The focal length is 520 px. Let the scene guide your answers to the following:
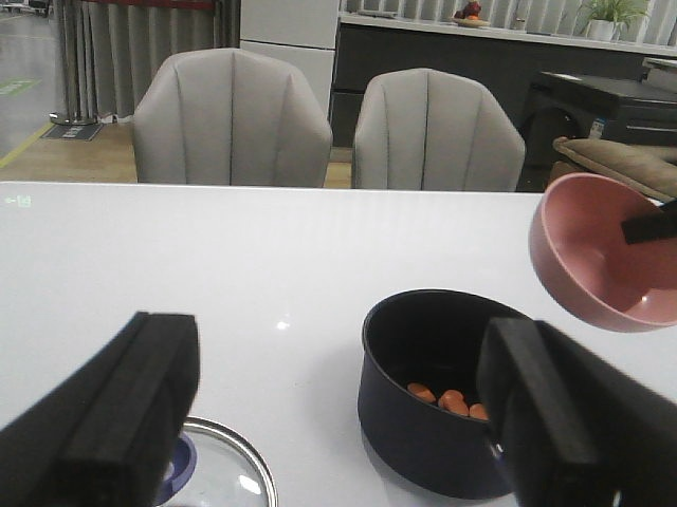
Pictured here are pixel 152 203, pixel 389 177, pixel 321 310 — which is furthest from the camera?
pixel 389 177

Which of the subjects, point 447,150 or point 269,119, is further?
point 447,150

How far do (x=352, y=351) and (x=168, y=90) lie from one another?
87.1cm

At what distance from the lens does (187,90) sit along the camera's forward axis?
120.5 centimetres

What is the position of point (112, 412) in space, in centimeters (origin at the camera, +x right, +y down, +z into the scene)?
(-3.1, 2.5, 7.2)

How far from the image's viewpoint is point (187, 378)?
3.64 inches

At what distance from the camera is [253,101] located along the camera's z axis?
126.6 centimetres

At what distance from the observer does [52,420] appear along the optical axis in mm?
68

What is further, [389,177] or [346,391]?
[389,177]

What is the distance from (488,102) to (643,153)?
0.576 m

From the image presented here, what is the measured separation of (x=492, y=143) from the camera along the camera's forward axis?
1341 mm

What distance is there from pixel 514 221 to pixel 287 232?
404 millimetres

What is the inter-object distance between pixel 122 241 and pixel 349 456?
43.6cm

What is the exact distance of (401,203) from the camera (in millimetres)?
921

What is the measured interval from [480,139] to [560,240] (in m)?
0.976

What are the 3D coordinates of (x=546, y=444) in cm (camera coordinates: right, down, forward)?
(3.0, 3.1, 7.7)

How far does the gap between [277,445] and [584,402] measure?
376 millimetres

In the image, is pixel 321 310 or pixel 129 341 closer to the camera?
pixel 129 341

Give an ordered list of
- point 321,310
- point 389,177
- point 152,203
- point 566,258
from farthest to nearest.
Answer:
1. point 389,177
2. point 152,203
3. point 321,310
4. point 566,258

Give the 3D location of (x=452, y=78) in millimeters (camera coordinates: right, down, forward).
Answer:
(300, -403, 1385)

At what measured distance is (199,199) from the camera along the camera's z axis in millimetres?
842

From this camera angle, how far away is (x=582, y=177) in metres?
0.411

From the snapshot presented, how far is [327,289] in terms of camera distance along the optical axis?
63.1 centimetres
